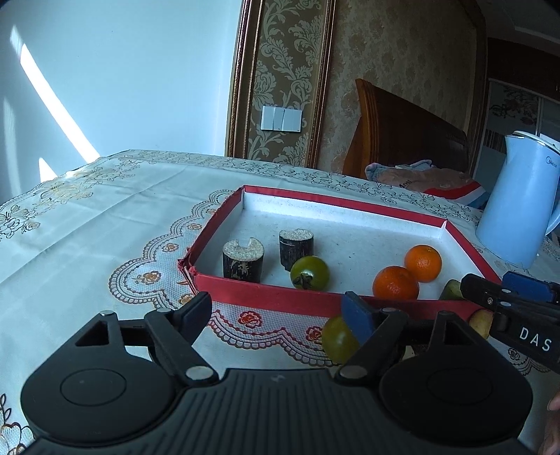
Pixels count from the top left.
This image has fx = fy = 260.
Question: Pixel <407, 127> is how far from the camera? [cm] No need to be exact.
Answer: 127 centimetres

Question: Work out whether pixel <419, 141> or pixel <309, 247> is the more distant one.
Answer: pixel <419, 141>

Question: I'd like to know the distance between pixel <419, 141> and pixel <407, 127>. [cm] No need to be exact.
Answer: 19 centimetres

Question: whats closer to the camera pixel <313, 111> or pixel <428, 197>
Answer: pixel <428, 197>

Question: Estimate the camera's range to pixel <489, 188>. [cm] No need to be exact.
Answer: 255 centimetres

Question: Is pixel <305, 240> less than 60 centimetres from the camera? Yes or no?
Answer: yes

